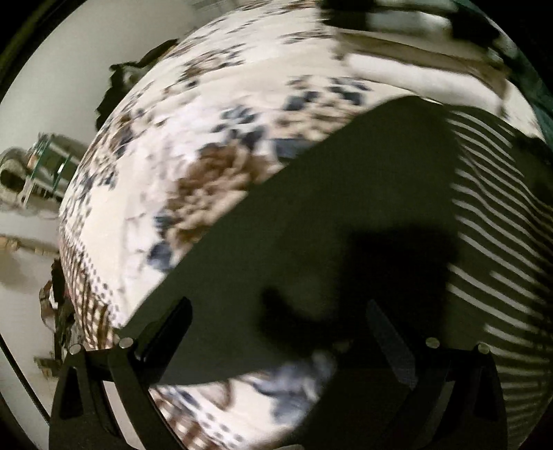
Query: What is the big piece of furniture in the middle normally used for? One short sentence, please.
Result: It is normally used for sleeping or resting on.
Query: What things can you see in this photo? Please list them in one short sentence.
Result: There is a bed with a floral cover, a plain dark garment, a dark striped garment, a stack of folded fabrics, some clutter on the floor and two black gripper fingers.
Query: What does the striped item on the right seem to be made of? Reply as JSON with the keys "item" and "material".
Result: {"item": "striped garment", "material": "fabric"}
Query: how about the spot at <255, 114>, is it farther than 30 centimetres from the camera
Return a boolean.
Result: false
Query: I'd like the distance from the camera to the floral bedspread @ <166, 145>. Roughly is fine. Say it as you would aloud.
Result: twenty-eight centimetres
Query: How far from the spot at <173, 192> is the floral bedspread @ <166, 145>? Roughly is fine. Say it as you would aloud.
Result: ten centimetres
